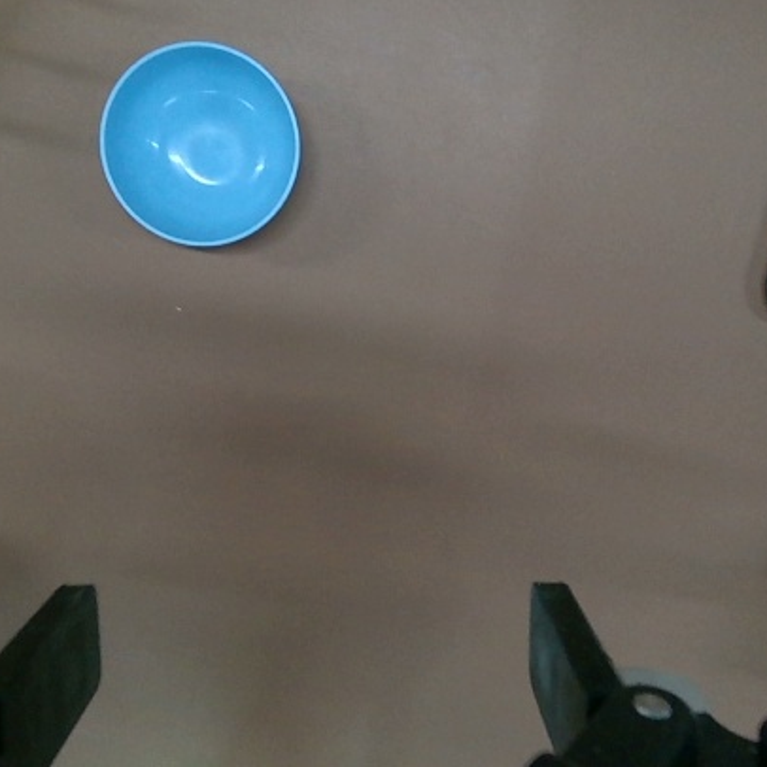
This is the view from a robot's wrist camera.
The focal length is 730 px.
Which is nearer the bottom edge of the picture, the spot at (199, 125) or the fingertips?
The fingertips
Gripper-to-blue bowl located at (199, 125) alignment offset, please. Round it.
Left: 11 cm / up: 17 cm
